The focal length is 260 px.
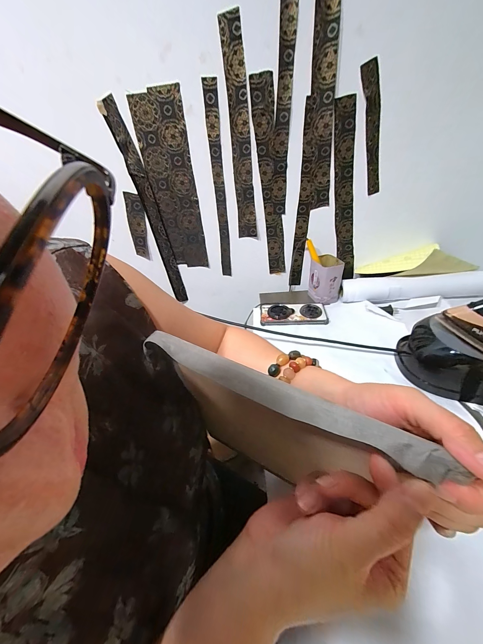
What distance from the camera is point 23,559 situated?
0.149m

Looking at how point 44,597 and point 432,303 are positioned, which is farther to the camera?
point 432,303

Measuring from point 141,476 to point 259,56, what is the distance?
0.723m

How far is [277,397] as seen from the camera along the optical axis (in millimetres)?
202

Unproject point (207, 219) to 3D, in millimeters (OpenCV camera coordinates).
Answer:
(-92, -274, 682)

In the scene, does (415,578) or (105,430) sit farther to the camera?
(415,578)

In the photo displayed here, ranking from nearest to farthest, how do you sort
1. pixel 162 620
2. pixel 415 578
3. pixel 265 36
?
pixel 162 620 → pixel 415 578 → pixel 265 36

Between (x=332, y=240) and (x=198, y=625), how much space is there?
746 mm

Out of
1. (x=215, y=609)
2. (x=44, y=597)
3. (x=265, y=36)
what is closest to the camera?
(x=44, y=597)

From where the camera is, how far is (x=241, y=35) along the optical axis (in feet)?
1.574

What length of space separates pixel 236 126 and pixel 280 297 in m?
0.451

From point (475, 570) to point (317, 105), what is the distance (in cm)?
76.6

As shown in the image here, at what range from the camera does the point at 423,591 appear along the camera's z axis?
30.8cm

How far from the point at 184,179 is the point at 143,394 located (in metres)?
0.562

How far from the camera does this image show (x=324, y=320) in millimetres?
655

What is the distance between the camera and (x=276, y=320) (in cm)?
66.8

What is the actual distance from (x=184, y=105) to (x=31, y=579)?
72.0cm

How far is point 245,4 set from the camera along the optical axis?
0.435m

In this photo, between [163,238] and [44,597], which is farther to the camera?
[163,238]

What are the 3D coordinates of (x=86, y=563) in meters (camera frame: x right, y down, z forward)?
(-0.105, 0.161, 0.179)

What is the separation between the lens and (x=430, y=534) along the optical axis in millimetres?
344

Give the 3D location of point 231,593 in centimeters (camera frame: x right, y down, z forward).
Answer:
(-0.7, 17.4, 17.5)

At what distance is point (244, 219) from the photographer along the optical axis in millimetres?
683
